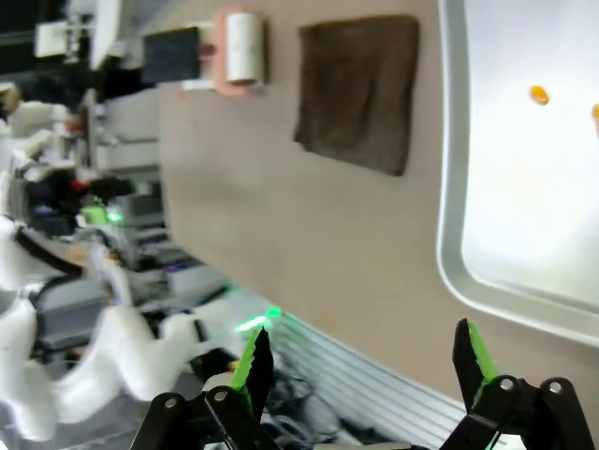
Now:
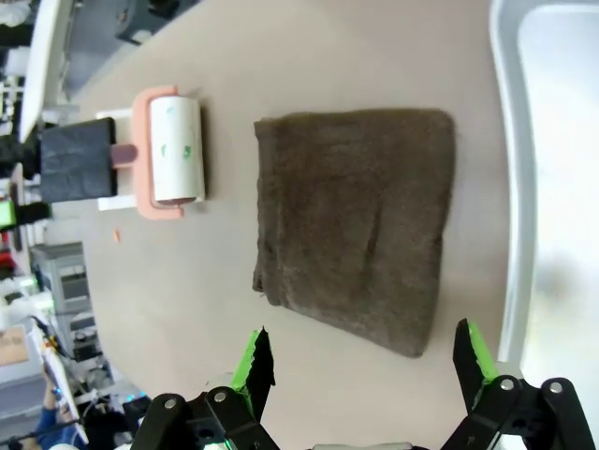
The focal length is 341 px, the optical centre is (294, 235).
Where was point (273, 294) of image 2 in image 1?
[306, 143]
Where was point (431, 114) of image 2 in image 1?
[405, 18]
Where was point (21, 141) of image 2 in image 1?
[93, 68]
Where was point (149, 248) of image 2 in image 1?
[219, 130]
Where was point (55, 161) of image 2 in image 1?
[156, 55]
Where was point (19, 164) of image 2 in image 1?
[90, 90]
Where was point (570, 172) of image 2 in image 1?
[493, 47]
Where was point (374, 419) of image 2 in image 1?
[370, 237]
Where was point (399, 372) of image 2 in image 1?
[386, 194]
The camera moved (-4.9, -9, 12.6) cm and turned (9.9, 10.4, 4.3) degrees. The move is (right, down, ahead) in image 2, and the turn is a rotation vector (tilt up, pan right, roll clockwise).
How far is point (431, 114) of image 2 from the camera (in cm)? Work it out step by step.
Match in image 1: (405, 18)
Lens distortion: too large to triangulate
Depth by eye ≈ 19.5 cm
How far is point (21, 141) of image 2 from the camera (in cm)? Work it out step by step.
Match in image 1: (93, 68)
Lens distortion: too large to triangulate
Depth by eye ≈ 125.3 cm
